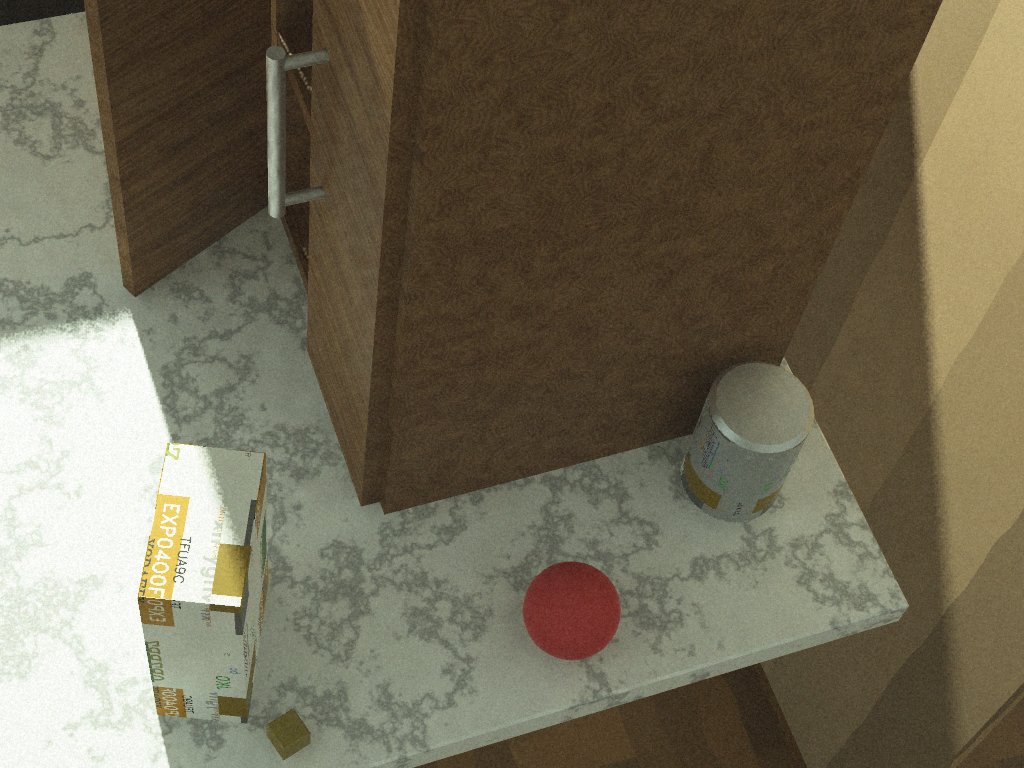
The block at pixel (288, 734) lies at a distance from the box at pixel (206, 582) of about 172 millimeters.
The estimated distance from the ball at pixel (571, 610) to the can at pixel (746, 440) is 166 millimeters.
Of the pair the box at pixel (206, 582) and the can at pixel (746, 440), the one farther out is the can.
The Euclidean distance from point (238, 614) to point (237, 197) measures 429 millimeters.
The estimated depth of the block at pixel (288, 734) from the camera is 1123 millimeters.
The range from the camera to the ball at pixel (571, 610) is 1144 millimeters.
